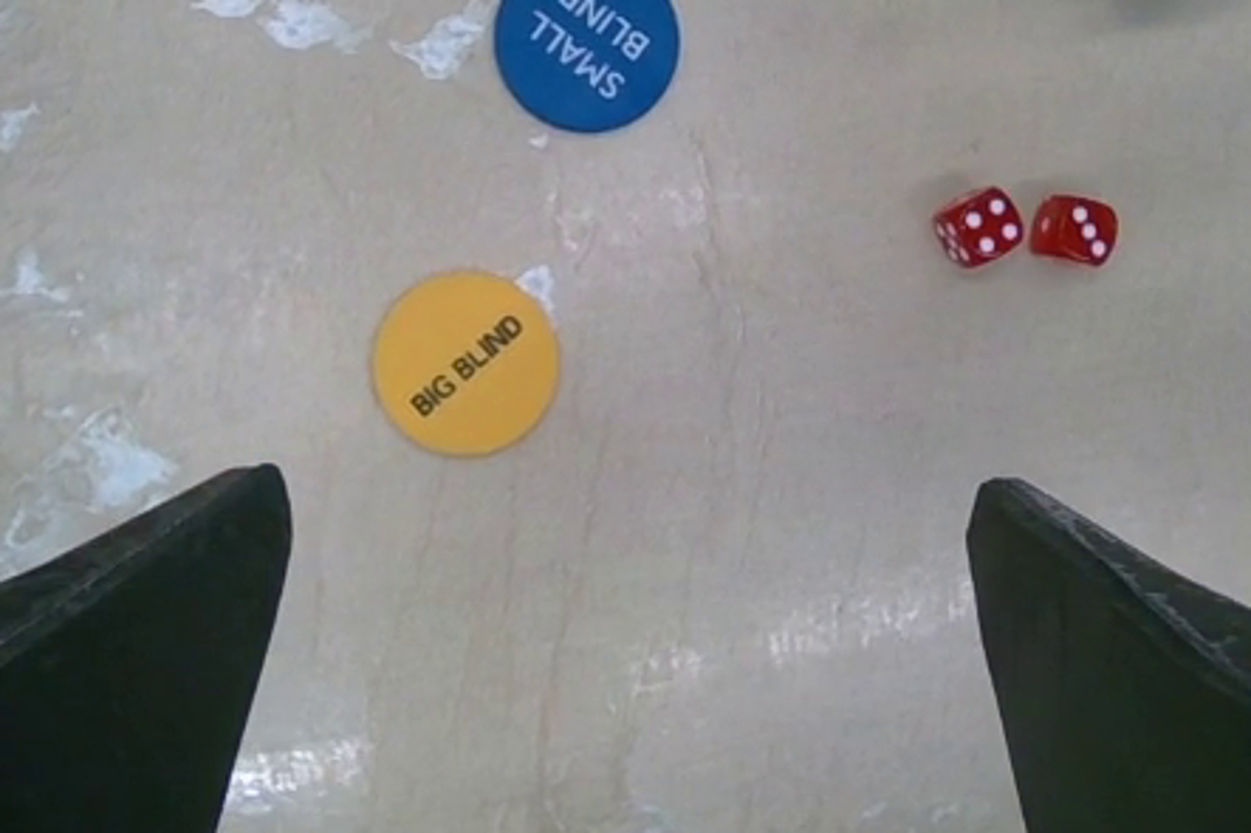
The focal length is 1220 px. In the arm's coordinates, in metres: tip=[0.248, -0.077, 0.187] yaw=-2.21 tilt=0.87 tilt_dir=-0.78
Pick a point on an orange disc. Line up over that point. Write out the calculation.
Orange disc: at (461, 362)
Spot straight below the gripper: (540, 399)
Offset right in the image ≈ -0.020 m
Offset up in the image ≈ 0.010 m
Image right, in the arm's axes = (cos(yaw), sin(yaw)) = (cos(-2.21), sin(-2.21)) = (-0.597, -0.803)
Image up, in the arm's axes = (-sin(yaw), cos(yaw)) = (0.803, -0.597)
Move = offset right × image right + offset up × image up = -0.020 × (-0.597, -0.803) + 0.010 × (0.803, -0.597) = (0.020, 0.010) m
New position = tip + move = (0.248, -0.077) + (0.020, 0.010) = (0.268, -0.067) m
Distance to move = √(0.020² + 0.010²) = 0.022 m
Lined up to begin with (within 0.02 m)? 0.022 ≥ 0.02, so no
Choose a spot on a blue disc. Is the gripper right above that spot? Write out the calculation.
Blue disc: at (585, 43)
Spot straight below the gripper: (540, 399)
Offset right in the image ≈ 0.011 m
Offset up in the image ≈ 0.094 m
Image right, in the arm's axes = (cos(yaw), sin(yaw)) = (cos(-2.21), sin(-2.21)) = (-0.597, -0.803)
Image up, in the arm's axes = (-sin(yaw), cos(yaw)) = (0.803, -0.597)
Move = offset right × image right + offset up × image up = 0.011 × (-0.597, -0.803) + 0.094 × (0.803, -0.597) = (0.069, -0.065) m
New position = tip + move = (0.248, -0.077) + (0.069, -0.065) = (0.317, -0.142) m
Distance to move = √(0.069² + (-0.065)²) = 0.095 m
Lined up (within 0.02 m)? 0.095 ≥ 0.02, so no
